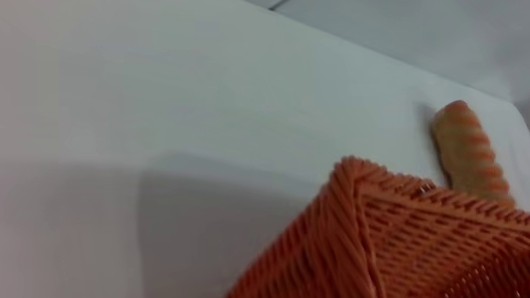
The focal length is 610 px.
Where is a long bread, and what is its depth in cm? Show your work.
Position in the image: (471, 151)
Edges: (444, 171), (493, 150)
Apparent size = √((493 - 444)² + (171 - 150)²) = 53 px
Real size ≈ 4.8 cm
Distance = focal length × real size / apparent size = 610 × 4.8 / 53 = 55.2 cm
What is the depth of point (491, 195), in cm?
52.8
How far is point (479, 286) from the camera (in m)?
0.368
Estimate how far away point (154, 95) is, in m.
0.313
